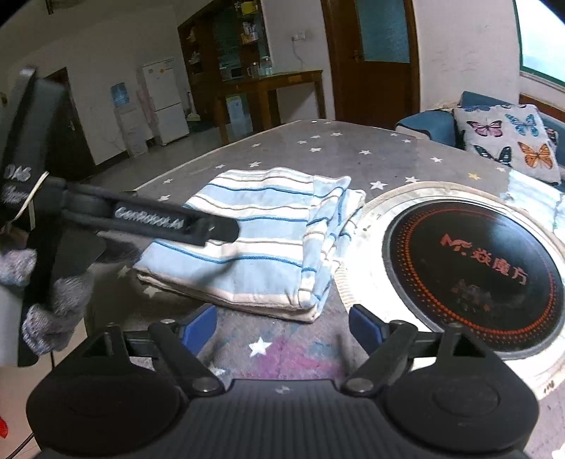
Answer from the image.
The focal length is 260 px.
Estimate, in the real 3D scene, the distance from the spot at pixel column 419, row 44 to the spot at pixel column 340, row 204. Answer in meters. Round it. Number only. 1.9
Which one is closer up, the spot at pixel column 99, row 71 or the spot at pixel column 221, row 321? spot at pixel column 221, row 321
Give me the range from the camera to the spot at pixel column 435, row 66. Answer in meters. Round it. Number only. 1.3
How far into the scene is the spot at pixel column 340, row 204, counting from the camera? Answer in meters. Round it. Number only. 0.3
